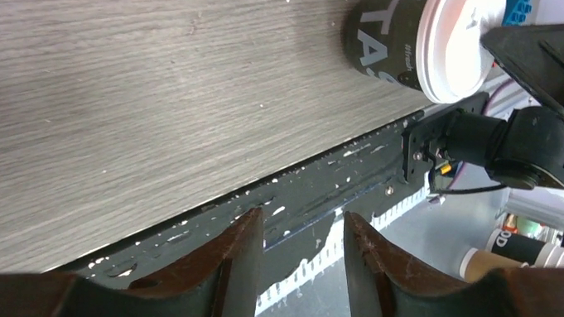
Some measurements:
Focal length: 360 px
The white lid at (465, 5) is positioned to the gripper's right.
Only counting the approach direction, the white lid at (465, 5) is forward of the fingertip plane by 14 centimetres.
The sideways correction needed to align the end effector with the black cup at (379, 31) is 6 centimetres to the right.
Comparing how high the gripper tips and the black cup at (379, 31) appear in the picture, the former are lower.
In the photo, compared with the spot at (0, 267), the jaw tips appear higher.
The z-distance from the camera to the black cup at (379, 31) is 27 centimetres.
